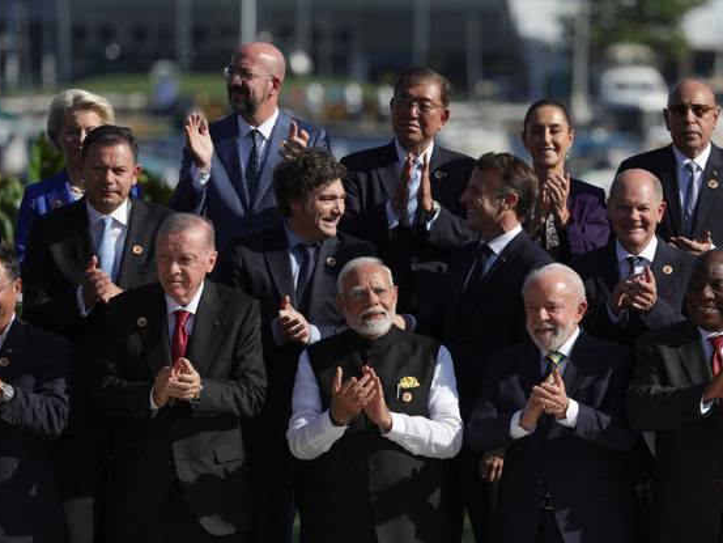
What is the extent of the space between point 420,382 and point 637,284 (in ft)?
3.49

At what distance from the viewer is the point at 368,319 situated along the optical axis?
44.5ft

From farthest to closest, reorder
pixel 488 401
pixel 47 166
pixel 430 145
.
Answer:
pixel 47 166, pixel 430 145, pixel 488 401

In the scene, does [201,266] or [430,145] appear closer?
[201,266]

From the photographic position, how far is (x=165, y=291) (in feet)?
45.8

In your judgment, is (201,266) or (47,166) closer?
(201,266)

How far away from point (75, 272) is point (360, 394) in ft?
8.02

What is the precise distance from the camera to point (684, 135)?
16.3 meters

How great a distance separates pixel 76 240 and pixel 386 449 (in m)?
2.10

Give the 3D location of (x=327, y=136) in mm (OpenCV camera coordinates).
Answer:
(-184, -730, 16641)

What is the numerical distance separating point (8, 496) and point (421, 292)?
2761 mm

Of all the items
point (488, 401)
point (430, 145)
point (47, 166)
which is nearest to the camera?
point (488, 401)

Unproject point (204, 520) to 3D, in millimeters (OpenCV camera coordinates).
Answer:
(-705, 1116, 13790)

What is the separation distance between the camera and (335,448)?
547 inches

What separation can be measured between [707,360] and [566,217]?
2640 mm

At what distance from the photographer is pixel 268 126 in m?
16.5

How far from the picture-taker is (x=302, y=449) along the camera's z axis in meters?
13.4

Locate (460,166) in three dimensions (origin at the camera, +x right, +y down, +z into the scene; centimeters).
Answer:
(53, -55, 1628)

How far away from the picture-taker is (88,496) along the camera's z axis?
14.7 m

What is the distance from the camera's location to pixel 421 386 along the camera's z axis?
1370cm

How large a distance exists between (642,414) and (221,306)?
2083mm

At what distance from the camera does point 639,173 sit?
14.4m
